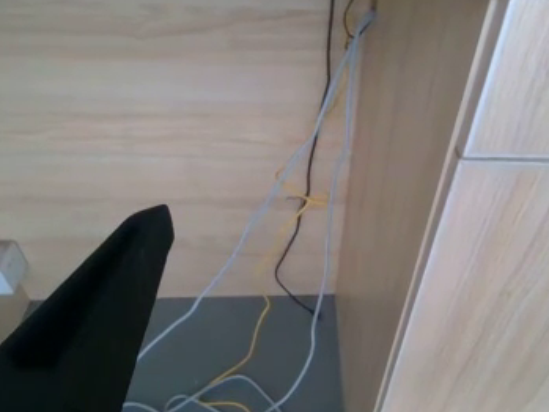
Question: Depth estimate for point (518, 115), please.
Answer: 35.4 cm

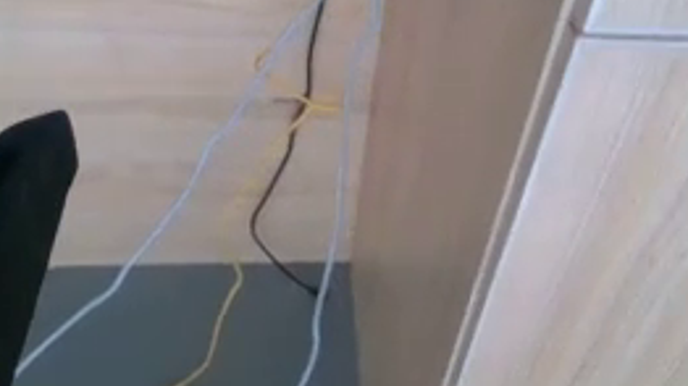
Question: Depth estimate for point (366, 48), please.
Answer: 102.1 cm

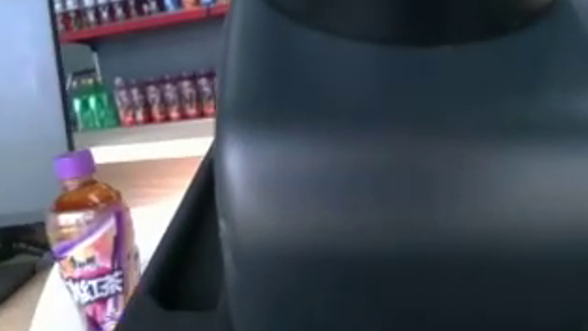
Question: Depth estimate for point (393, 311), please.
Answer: 6.1 cm

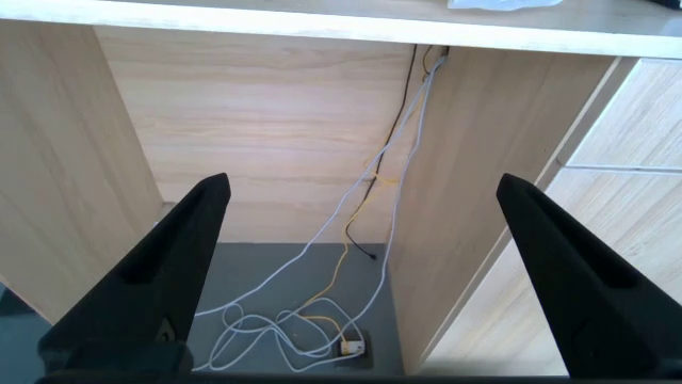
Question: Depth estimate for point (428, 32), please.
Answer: 27.0 cm

